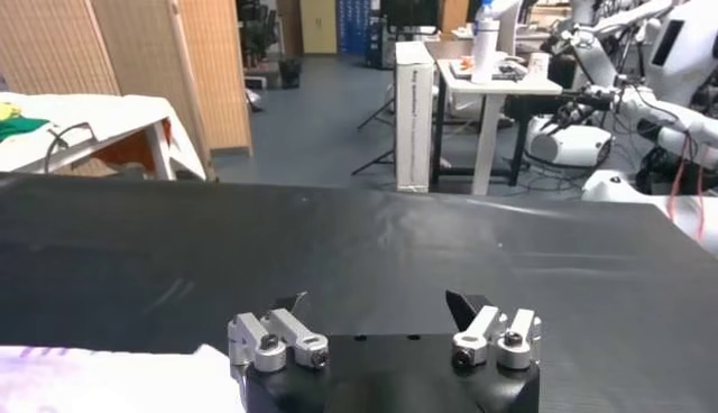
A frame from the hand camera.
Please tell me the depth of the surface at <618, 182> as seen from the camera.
Close to 1.70 m.
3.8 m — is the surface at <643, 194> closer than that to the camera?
Yes
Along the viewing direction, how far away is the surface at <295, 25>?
Roughly 6.83 m from the viewpoint.
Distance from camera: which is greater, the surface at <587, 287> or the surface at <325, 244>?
The surface at <325, 244> is farther.
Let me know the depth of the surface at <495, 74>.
That's 1.25 m.
